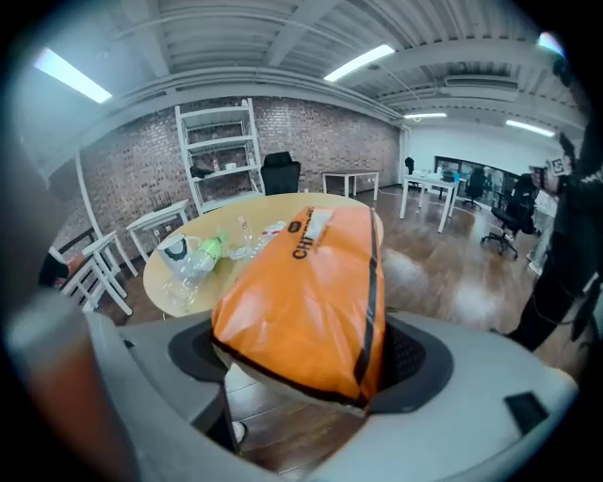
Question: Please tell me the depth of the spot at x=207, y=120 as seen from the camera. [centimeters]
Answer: Maybe 144.9 cm.

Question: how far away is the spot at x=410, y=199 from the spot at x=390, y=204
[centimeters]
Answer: That's roughly 102.1 cm.

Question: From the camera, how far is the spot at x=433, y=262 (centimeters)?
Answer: About 118.8 cm.

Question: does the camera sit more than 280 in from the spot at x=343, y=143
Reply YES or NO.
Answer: NO.

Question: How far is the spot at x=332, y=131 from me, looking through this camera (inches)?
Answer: Close to 112.7 in.

